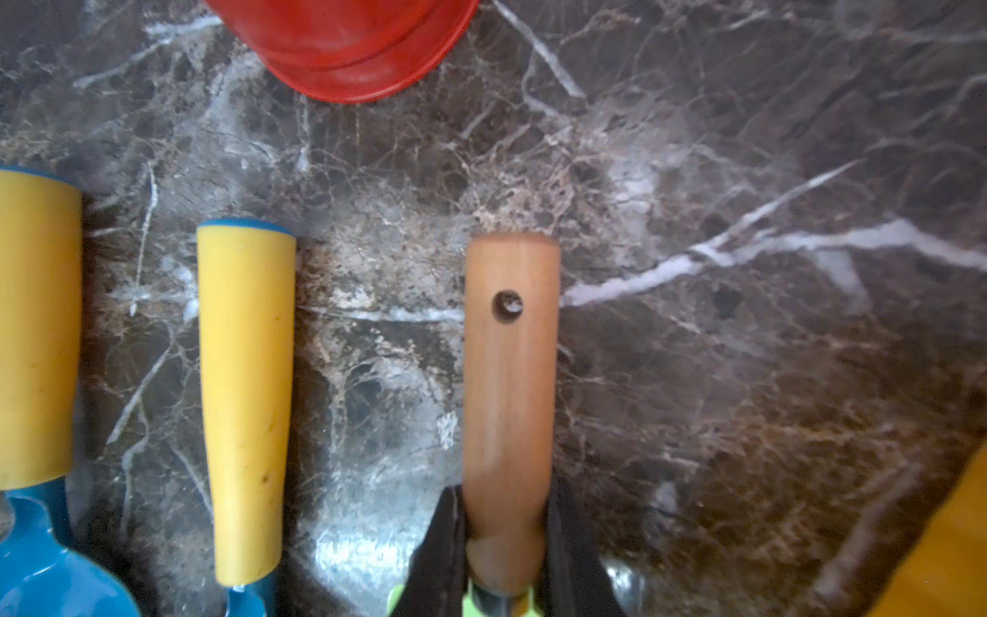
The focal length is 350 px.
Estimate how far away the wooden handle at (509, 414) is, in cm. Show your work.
Real span ≈ 2.2 cm
Edge pixels: (464, 413), (553, 415)
Span in pixels = √((553 - 464)² + (415 - 413)²) = 89 px
Distance = focal length × real span / span in pixels = 350 × 2.2 / 89 = 8.7 cm
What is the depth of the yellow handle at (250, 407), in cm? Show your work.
Real span ≈ 10.1 cm
Edge pixels: (246, 221), (254, 581)
Span in pixels = √((254 - 246)² + (581 - 221)²) = 360 px
Distance = focal length × real span / span in pixels = 350 × 10.1 / 360 = 9.8 cm
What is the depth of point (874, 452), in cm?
9.4
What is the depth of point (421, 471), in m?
0.11
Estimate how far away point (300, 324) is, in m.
0.12
